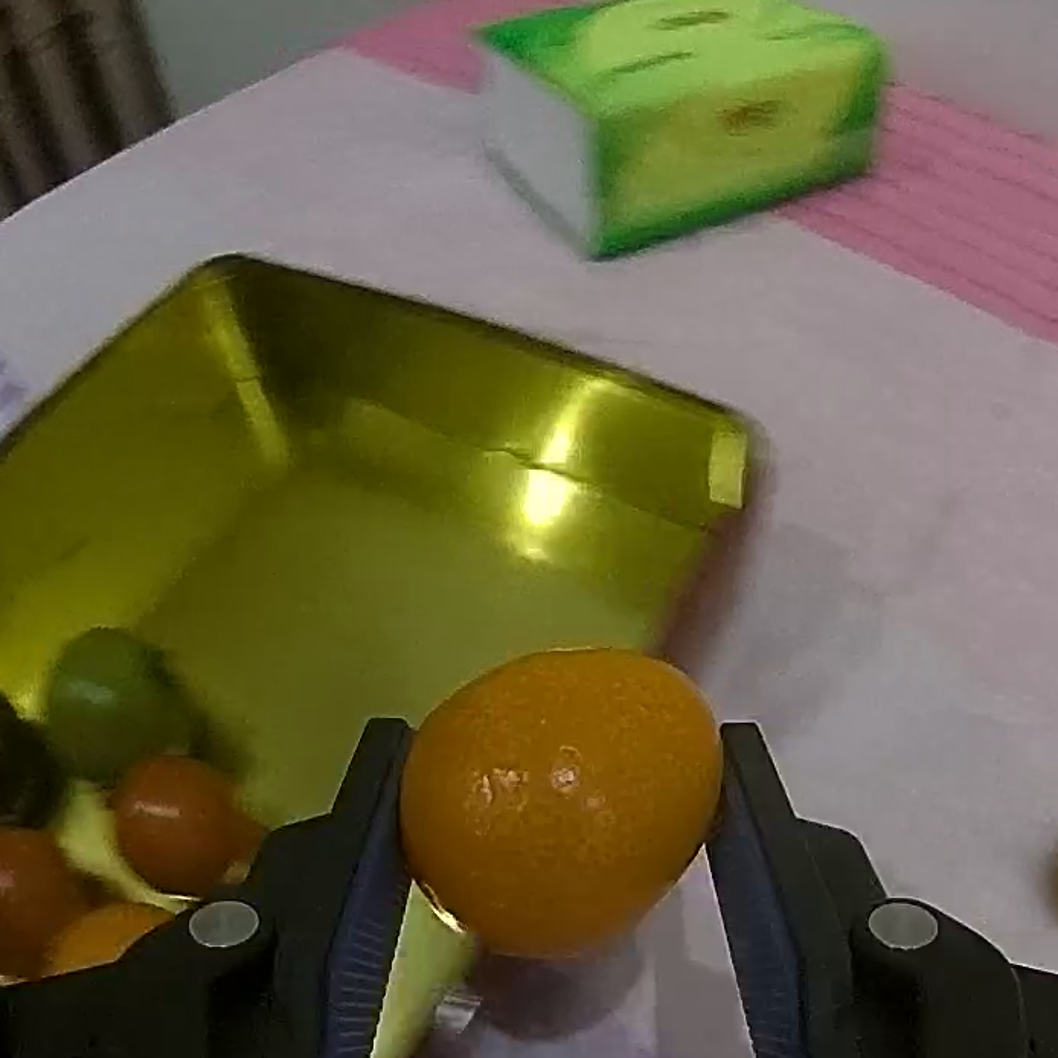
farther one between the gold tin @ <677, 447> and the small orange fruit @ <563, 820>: The gold tin
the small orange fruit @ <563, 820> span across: 0.036 metres
